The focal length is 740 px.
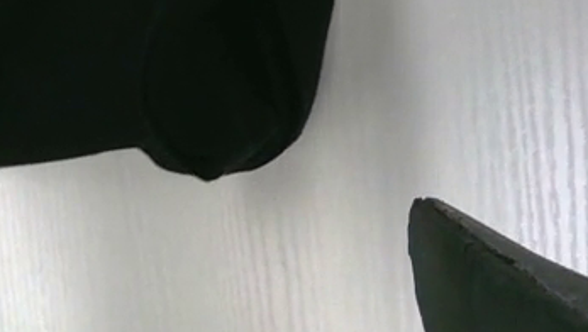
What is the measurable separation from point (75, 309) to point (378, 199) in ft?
0.425

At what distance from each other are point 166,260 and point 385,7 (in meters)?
0.126

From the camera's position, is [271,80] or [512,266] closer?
[512,266]

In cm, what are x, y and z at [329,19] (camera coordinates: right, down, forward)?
(1.2, -5.3, 26.3)

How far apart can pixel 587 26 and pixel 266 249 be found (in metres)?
0.136

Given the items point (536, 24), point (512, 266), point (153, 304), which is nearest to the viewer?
point (512, 266)

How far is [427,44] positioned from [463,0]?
0.75 inches

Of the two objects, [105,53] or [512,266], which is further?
[105,53]

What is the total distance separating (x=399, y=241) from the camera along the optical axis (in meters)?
0.272

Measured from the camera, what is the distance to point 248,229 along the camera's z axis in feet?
0.917

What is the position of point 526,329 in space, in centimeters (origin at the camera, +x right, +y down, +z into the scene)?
(3.0, 2.1, 10.3)

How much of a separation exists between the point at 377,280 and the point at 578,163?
80 mm

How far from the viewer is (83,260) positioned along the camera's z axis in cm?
29.1

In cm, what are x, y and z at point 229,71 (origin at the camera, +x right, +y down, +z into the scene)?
(-2.3, -3.3, 25.3)

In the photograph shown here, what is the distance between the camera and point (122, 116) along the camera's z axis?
11.00 inches

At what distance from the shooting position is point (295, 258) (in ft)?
0.913

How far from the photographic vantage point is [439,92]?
263mm

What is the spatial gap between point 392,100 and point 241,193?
65 mm

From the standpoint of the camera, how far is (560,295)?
0.329 feet

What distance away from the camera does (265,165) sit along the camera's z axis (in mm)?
273

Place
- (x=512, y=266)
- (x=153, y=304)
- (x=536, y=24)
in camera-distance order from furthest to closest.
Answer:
(x=153, y=304) → (x=536, y=24) → (x=512, y=266)

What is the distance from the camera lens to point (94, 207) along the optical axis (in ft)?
0.943
